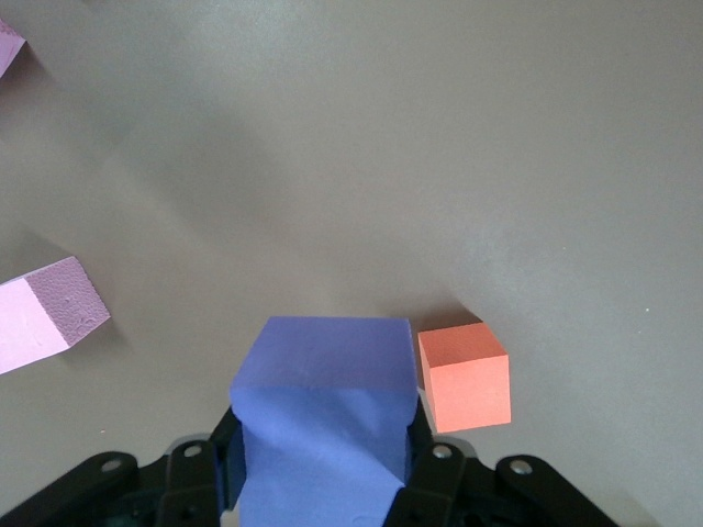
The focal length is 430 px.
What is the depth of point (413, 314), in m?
0.374
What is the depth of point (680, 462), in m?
0.425
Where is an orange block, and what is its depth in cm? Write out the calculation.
Pixel: (466, 376)
Endpoints: (459, 326), (474, 427)
Size in the image = √((474 - 459)² + (427 - 326)²) = 102 px
Actual size ≈ 8.2 cm
Distance = focal length · actual size / size in the image = 430 · 8.2 / 102 = 34.6 cm
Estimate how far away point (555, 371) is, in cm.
39.3
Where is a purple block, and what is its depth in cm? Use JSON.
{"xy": [57, 309], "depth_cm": 31.4}
